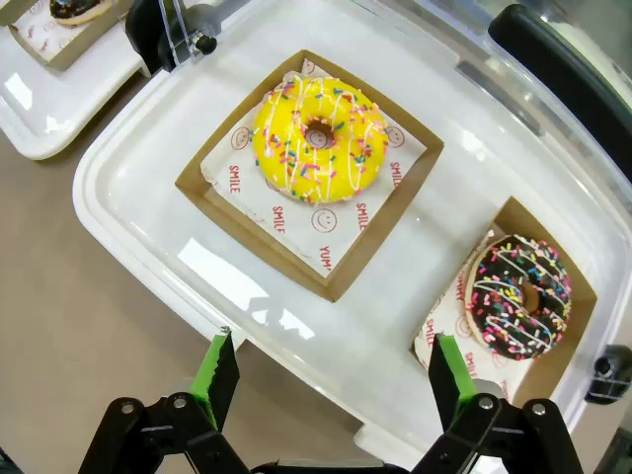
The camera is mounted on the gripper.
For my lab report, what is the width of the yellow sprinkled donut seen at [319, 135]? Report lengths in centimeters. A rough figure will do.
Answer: Just about 9 cm.
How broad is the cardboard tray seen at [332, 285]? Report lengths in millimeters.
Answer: That'd be about 135 mm.
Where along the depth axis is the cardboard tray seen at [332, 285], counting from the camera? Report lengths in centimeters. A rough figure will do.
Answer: It's 23 cm away.
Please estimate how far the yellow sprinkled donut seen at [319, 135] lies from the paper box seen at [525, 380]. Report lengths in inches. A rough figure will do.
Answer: Around 10 in, point to point.
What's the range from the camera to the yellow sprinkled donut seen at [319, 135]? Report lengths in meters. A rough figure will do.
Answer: I'd say 0.24 m.
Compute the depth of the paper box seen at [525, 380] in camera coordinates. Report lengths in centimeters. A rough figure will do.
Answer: Depth: 25 cm.
